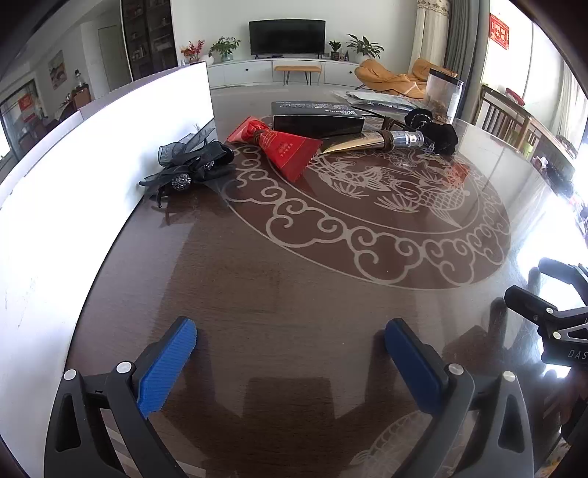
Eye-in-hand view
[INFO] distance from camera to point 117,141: 12.9 centimeters
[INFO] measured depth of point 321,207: 16.8 centimeters
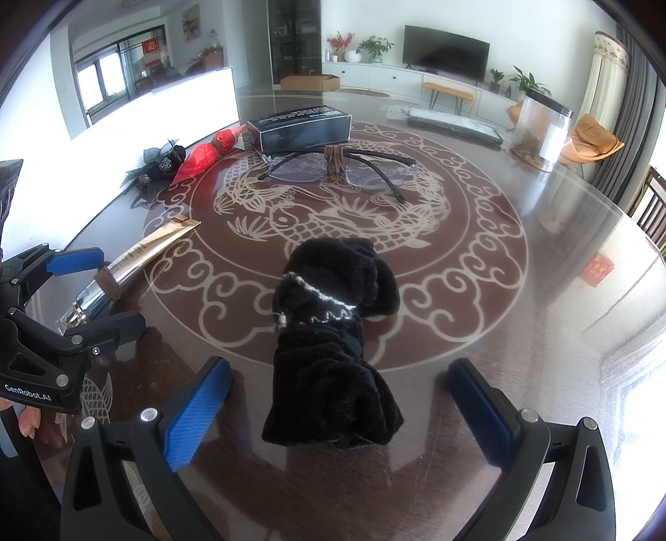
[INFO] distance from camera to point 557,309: 13.2 centimeters
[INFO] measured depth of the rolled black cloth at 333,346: 8.9 centimeters
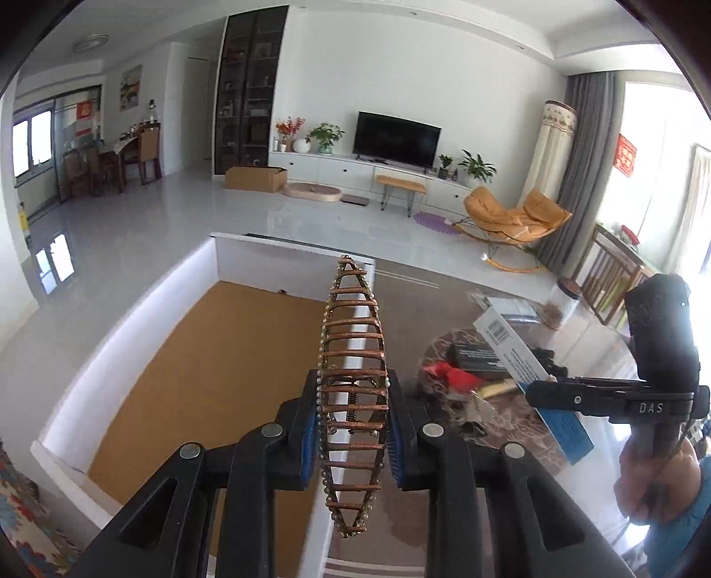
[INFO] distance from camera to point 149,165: 291.5 centimeters
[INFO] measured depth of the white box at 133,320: 29.8 centimeters
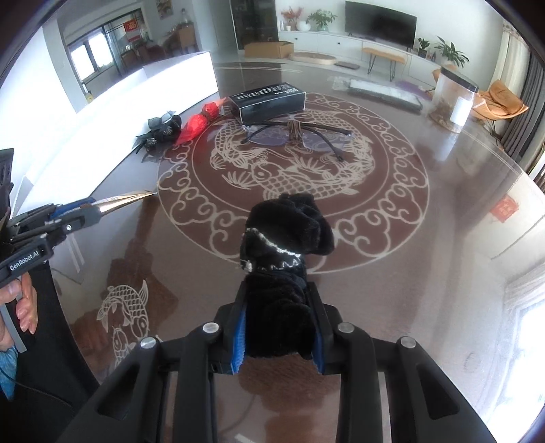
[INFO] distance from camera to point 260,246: 11.1 centimeters
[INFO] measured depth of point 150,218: 20.5 centimeters
